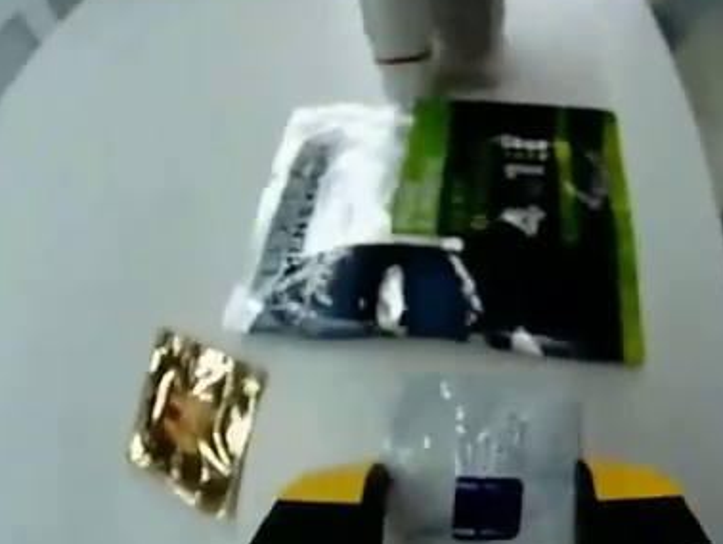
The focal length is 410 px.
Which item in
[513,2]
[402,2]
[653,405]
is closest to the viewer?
[653,405]

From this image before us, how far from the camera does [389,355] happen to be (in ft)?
0.464

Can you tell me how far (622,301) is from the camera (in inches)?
4.90

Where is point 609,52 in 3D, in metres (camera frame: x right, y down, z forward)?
(0.133, -0.131, 0.177)

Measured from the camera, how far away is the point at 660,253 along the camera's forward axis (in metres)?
0.128

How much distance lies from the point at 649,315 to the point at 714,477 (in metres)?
0.070

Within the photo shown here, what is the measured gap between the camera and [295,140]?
0.194 metres

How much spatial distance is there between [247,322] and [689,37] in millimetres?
334

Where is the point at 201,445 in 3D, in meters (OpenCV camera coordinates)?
(-0.069, 0.067, 0.147)

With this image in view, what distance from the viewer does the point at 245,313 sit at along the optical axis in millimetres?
162

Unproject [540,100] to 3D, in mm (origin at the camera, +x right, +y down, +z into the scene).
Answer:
(82, -85, 171)

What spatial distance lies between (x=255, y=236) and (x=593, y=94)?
177 millimetres

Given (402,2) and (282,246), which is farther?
(282,246)

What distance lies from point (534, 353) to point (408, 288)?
50 millimetres

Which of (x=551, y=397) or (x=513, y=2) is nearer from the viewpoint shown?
(x=551, y=397)

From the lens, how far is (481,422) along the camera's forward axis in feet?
0.407

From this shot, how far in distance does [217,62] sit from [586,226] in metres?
0.265

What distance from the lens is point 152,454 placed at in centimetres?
15.1

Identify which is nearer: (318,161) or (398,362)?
(398,362)

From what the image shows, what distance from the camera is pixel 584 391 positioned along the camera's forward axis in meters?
0.118

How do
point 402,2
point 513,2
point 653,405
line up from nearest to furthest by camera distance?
point 653,405 < point 402,2 < point 513,2

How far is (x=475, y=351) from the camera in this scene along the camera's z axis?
0.133 meters

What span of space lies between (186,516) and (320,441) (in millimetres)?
74
